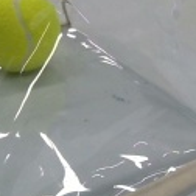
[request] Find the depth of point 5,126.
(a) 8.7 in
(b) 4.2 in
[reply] (a) 8.7 in
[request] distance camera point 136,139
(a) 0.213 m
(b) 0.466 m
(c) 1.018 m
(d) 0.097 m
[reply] (a) 0.213 m
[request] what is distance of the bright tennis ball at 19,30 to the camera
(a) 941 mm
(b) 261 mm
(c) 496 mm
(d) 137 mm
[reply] (b) 261 mm
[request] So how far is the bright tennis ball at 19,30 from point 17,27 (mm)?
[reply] 3 mm
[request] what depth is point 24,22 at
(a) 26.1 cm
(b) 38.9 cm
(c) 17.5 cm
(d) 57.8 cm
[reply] (a) 26.1 cm
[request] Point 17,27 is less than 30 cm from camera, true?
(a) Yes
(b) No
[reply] (a) Yes
